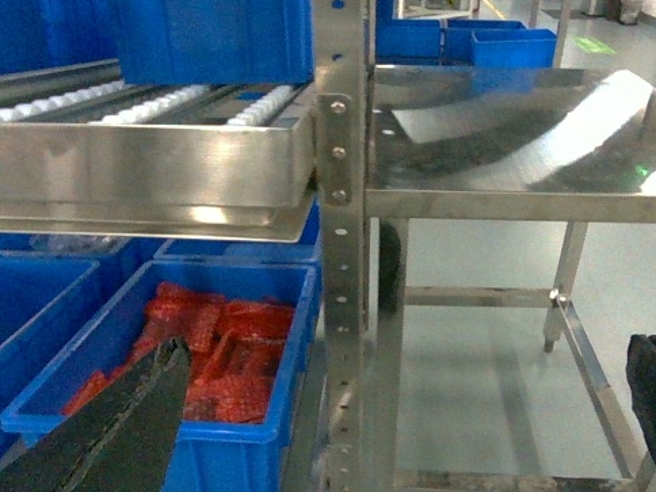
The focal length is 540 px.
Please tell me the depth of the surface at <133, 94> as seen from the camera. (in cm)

94 cm

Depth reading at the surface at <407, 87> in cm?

102 cm

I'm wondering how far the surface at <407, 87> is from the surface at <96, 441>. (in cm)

102 cm

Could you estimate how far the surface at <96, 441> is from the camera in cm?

7 cm

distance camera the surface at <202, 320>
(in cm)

103 cm

